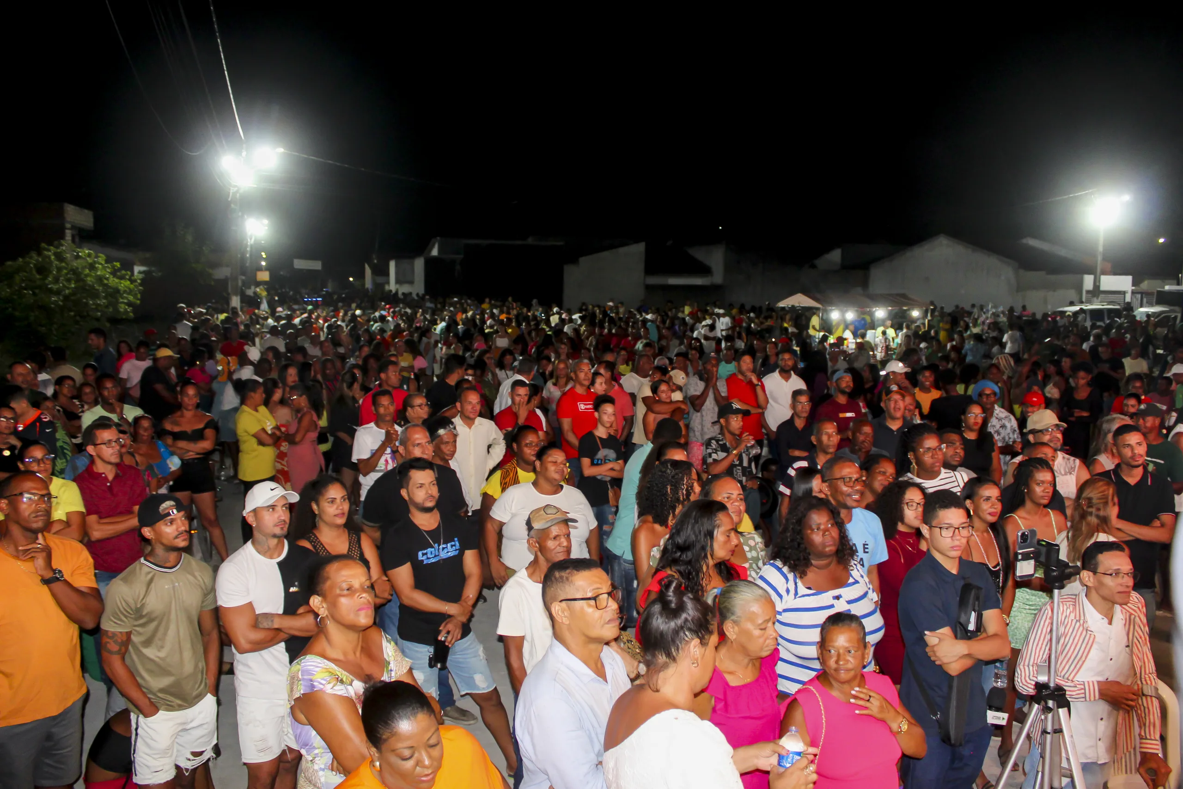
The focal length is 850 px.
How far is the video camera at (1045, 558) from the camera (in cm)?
404.7
